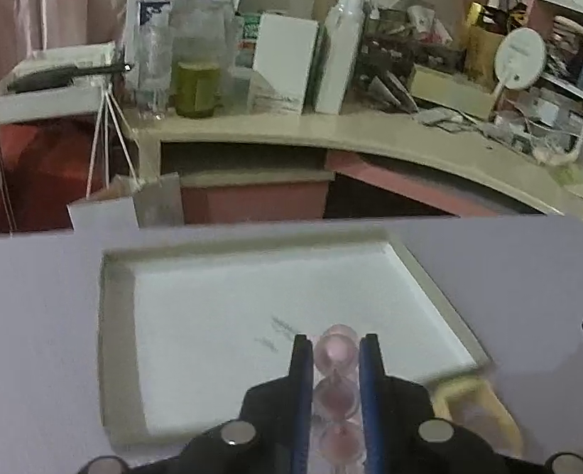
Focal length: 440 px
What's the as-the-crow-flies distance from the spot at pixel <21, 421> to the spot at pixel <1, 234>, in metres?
Just about 0.546 metres.
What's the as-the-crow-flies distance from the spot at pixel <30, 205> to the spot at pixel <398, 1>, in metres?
Just about 0.958 metres.
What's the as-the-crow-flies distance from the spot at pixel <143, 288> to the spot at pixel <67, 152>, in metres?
Just about 0.474 metres.
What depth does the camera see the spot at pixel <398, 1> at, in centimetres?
Somewhere near 98.0 centimetres.
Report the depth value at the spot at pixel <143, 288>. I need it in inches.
Around 14.8 inches.
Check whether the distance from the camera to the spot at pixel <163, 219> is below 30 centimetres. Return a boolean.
false
